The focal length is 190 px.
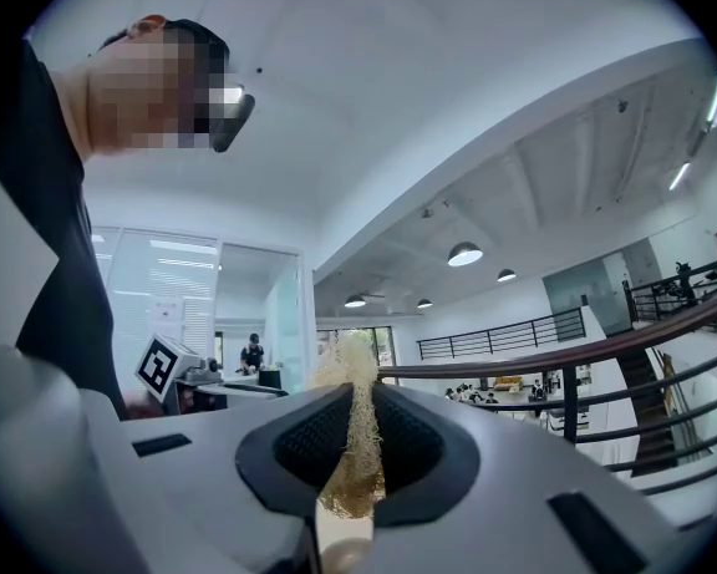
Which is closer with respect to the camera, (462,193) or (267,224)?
(267,224)

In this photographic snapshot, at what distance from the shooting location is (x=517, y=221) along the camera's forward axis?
3506 mm

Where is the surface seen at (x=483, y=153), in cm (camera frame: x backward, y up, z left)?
(-82.2, 77.3, -71.3)

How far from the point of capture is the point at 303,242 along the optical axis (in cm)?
211.5

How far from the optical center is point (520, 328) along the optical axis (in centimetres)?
421.1

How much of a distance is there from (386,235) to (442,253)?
1.846 metres

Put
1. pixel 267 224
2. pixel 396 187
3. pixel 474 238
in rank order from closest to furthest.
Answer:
pixel 396 187 < pixel 267 224 < pixel 474 238

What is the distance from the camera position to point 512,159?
2090 mm

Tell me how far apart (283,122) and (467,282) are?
236.93 inches

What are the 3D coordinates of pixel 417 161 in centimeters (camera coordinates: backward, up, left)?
(-108.3, 84.1, -38.8)

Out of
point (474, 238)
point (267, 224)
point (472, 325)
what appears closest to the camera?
point (267, 224)

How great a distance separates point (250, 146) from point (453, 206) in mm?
3371

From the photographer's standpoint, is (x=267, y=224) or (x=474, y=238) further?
(x=474, y=238)

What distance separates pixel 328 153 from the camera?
2.029m

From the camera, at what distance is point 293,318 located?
2.001 m

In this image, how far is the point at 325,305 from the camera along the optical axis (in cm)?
456.7

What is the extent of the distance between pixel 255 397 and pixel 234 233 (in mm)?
2037

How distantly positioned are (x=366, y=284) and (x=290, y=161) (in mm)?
3697

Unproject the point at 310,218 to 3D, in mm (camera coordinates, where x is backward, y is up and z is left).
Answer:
(-2258, 863, 606)

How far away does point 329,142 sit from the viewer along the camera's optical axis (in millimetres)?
1887

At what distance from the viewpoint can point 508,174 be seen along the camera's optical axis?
2376mm

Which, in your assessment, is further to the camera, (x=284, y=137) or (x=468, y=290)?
(x=468, y=290)

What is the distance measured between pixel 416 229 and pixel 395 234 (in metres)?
0.456
